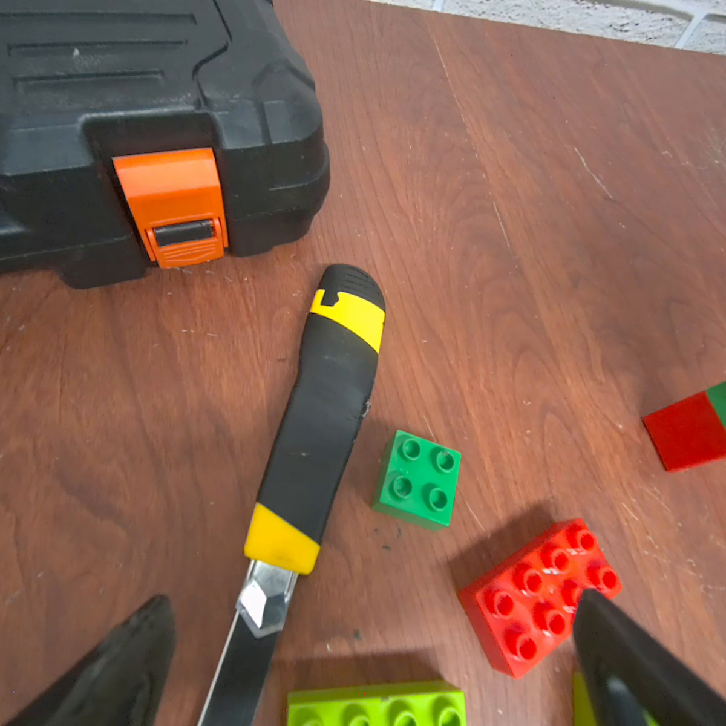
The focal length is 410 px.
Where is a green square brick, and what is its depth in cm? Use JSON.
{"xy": [421, 464], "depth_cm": 17.9}
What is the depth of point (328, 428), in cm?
17.9
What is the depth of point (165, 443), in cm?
17.8
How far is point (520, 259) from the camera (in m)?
0.268
